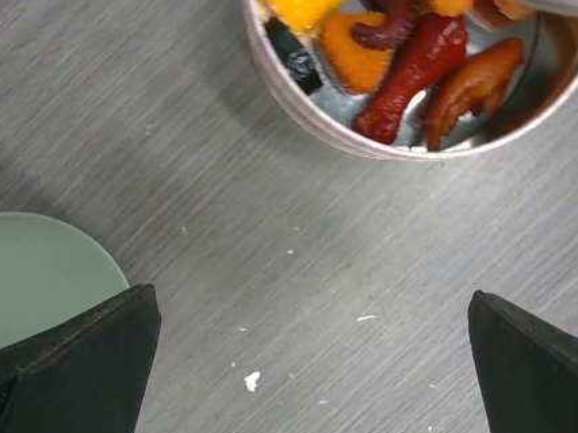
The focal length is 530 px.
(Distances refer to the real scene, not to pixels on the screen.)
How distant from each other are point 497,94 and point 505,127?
29 mm

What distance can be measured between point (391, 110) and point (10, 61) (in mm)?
168

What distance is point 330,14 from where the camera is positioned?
0.728 feet

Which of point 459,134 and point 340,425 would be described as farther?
point 340,425

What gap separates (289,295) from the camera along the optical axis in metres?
0.259

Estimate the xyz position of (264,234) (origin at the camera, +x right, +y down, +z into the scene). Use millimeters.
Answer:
(-11, 9, 255)

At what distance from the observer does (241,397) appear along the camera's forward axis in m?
0.263

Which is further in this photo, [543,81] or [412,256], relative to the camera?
[412,256]

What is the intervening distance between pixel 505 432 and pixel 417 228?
0.149 metres

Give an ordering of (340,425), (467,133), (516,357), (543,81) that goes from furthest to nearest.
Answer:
(340,425) → (467,133) → (543,81) → (516,357)

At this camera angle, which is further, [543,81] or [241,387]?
[241,387]

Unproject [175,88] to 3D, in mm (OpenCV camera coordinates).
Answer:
(-51, -58, 246)

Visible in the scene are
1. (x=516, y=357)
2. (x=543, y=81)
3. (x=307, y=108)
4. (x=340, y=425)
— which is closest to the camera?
(x=516, y=357)

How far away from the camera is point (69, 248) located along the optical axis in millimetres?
238

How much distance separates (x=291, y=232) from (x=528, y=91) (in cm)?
12.2

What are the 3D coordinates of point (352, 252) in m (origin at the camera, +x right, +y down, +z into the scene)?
(0.031, 0.018, 0.258)

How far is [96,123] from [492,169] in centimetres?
18.7

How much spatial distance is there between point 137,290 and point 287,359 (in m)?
0.138

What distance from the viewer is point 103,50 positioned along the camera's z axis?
0.243 m

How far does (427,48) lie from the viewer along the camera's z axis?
215mm

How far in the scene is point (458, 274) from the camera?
262mm

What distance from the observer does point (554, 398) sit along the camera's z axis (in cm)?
9.2

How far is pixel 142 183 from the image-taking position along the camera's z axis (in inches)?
9.84
